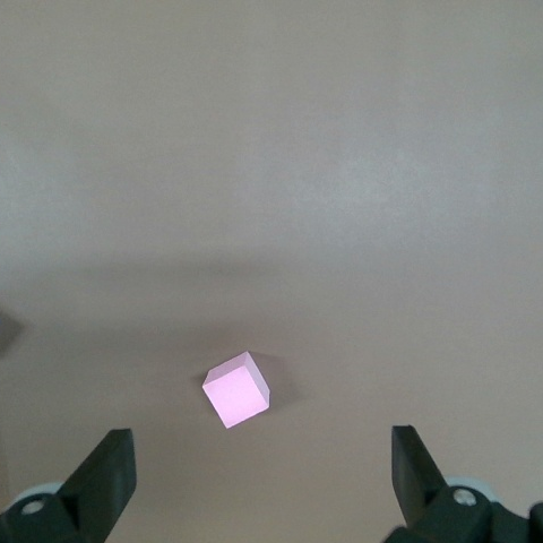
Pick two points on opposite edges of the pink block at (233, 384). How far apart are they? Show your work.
Physical size ~ 7.4 cm
Opposite edges: (223, 364), (250, 416)
Size in pixels = sqrt((250 - 223)**2 + (416 - 364)**2) = 59 px
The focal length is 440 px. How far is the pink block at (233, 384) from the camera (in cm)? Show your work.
Depth = focal length * physical size / size in pixels = 440 * 7.4 / 59 = 55.2 cm
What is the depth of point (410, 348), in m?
0.59
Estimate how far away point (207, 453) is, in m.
0.60
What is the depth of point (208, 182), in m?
0.56
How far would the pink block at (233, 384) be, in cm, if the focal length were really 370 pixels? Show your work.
Depth = focal length * physical size / size in pixels = 370 * 7.4 / 59 = 46.4 cm
